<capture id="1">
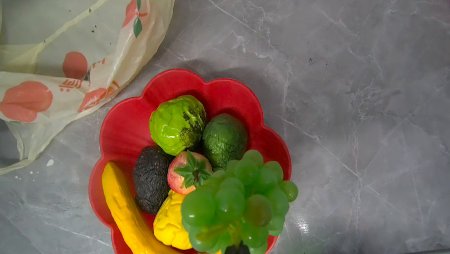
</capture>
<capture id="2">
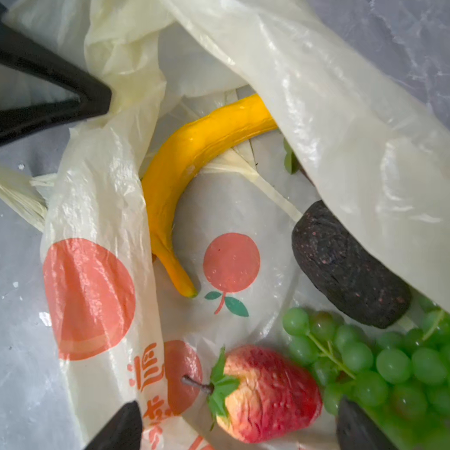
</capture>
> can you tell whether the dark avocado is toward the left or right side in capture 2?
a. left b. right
b
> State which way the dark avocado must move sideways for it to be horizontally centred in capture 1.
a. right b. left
a
